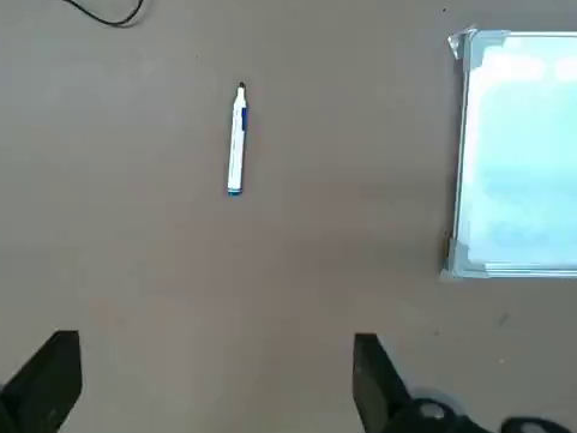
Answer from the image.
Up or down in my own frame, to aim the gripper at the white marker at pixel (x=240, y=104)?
up

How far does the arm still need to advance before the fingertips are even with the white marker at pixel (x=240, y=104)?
16.6 in

